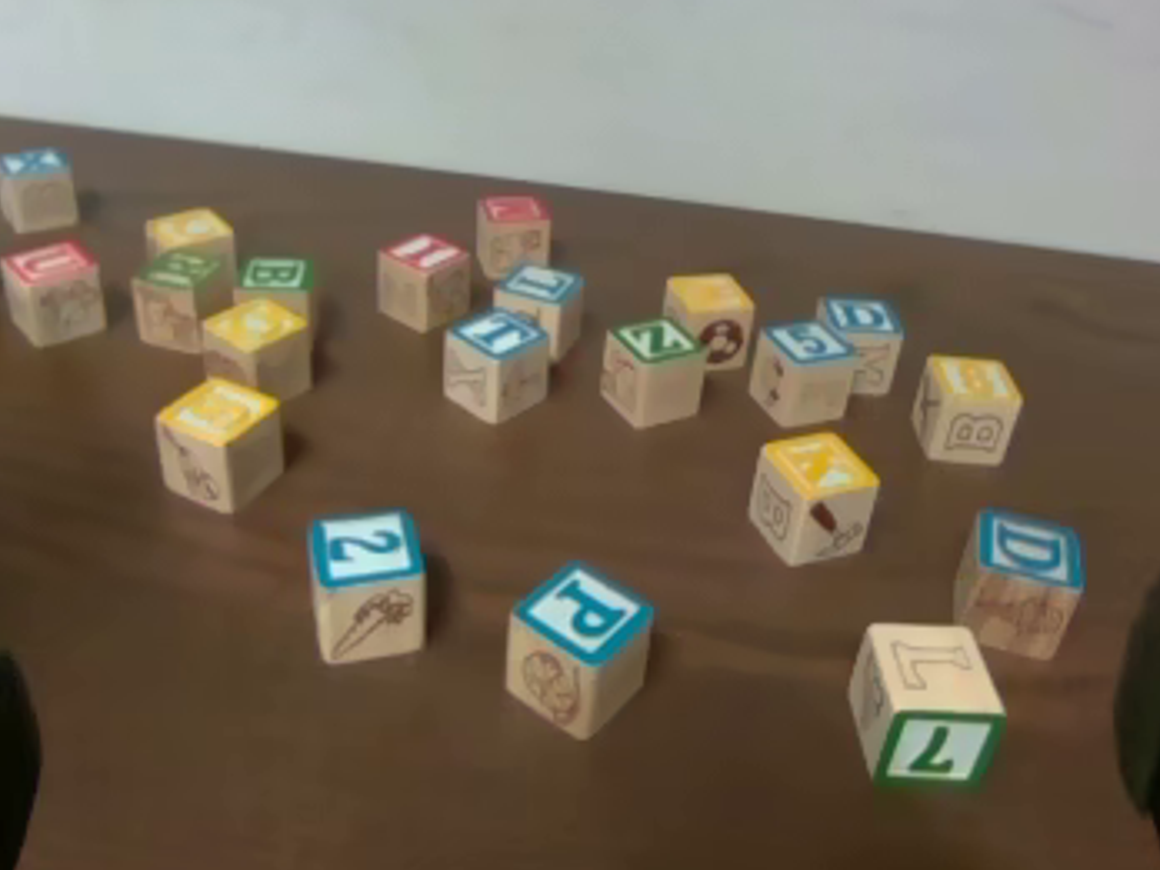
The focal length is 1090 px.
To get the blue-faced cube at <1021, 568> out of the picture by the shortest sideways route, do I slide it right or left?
Right.
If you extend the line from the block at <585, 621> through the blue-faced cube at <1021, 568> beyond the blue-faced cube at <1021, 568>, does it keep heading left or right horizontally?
Right.
